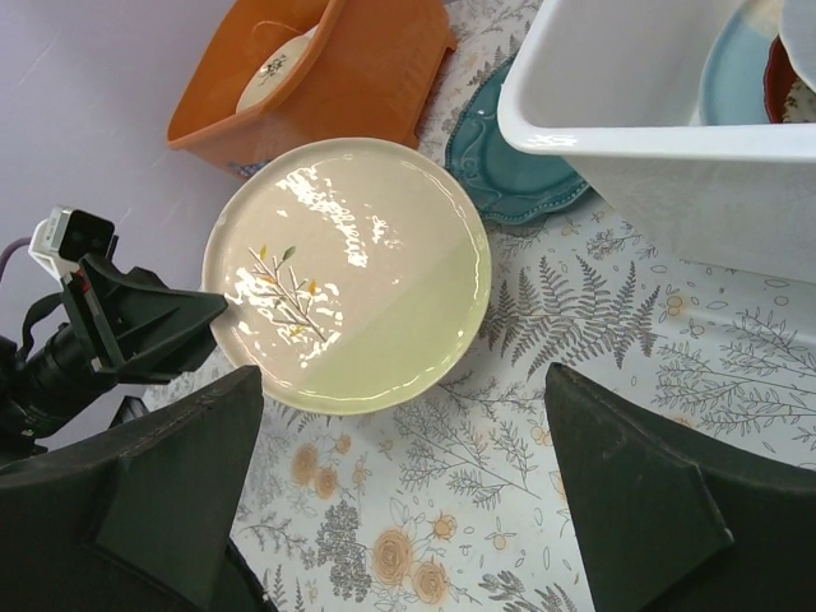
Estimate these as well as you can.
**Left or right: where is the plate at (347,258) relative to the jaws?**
left

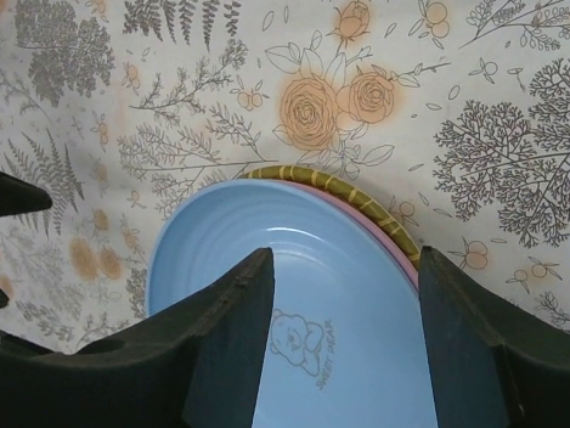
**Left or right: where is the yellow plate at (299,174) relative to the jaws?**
left

